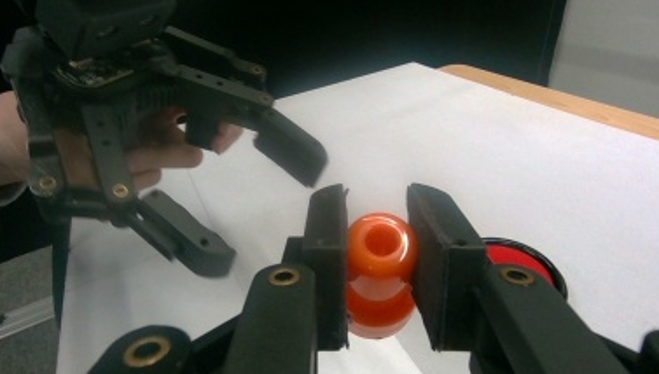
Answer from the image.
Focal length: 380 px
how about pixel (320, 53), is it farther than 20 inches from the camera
Yes.
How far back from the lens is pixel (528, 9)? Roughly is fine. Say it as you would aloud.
Forty-eight inches.
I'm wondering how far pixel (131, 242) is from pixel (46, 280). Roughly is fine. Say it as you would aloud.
Forty-seven inches.
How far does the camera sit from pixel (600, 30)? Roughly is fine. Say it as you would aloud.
Fifty-four inches.
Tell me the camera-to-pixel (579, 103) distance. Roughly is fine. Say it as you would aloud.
Eighteen inches.
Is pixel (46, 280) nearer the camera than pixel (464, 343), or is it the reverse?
Pixel (464, 343).
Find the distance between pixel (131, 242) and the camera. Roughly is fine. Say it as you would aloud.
Twelve inches.
